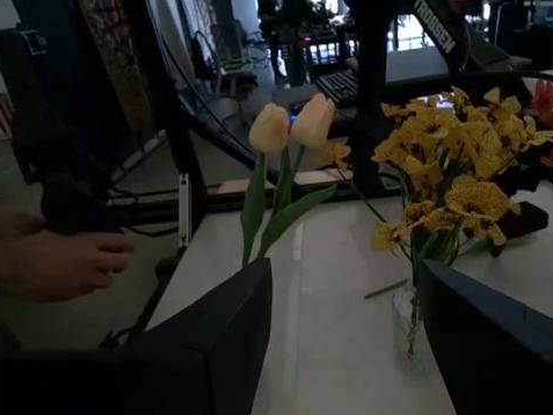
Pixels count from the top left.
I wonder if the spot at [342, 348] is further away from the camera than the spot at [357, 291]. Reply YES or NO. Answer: NO
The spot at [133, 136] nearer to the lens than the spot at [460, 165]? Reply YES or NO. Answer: NO
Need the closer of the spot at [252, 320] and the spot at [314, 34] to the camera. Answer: spot at [252, 320]
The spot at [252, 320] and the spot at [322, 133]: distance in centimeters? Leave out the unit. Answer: 23.4
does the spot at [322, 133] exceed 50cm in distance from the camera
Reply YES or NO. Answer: NO
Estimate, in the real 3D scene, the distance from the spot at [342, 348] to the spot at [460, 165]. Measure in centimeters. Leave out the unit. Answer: 28.9
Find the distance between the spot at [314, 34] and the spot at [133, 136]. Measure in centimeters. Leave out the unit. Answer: 202.5
